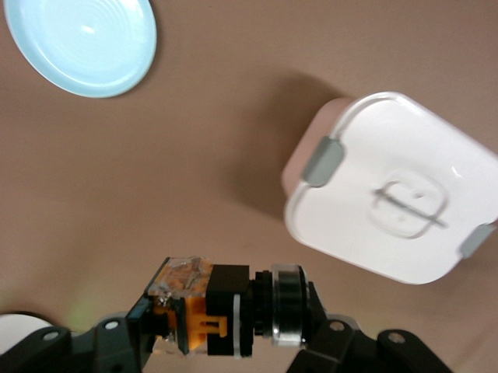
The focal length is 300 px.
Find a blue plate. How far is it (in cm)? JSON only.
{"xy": [92, 47], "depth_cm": 42.4}
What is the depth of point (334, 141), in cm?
37.5
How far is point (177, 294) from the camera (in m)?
0.118
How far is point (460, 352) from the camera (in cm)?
88.2
